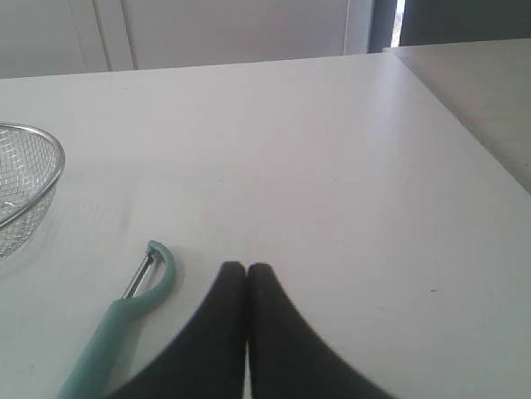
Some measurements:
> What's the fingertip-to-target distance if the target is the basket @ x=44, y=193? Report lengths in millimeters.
253
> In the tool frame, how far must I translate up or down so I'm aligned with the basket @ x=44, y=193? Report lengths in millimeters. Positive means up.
-52
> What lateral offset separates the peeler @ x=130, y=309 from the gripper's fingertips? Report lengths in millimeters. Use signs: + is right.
-76
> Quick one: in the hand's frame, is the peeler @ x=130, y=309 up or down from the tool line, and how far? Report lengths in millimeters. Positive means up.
-119
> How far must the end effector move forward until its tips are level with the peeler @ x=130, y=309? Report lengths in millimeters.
153
